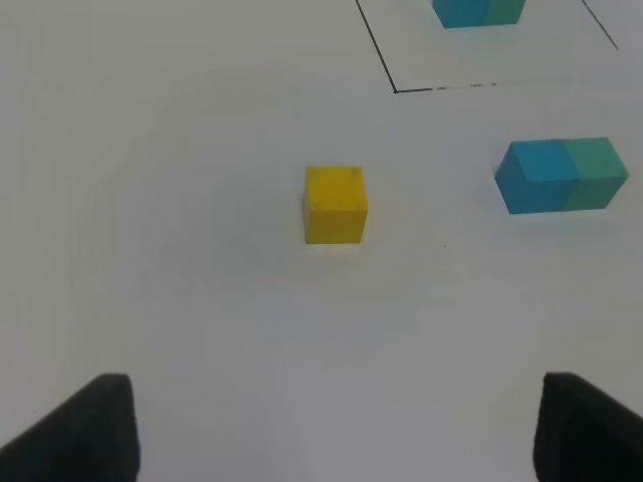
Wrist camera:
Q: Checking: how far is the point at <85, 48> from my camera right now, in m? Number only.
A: 0.55
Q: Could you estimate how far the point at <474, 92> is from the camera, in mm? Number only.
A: 556
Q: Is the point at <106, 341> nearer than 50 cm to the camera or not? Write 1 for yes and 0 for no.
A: 1
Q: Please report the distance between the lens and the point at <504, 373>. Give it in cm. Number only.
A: 39
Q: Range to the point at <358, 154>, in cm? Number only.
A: 50
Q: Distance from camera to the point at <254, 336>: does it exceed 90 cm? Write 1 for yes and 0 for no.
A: 0
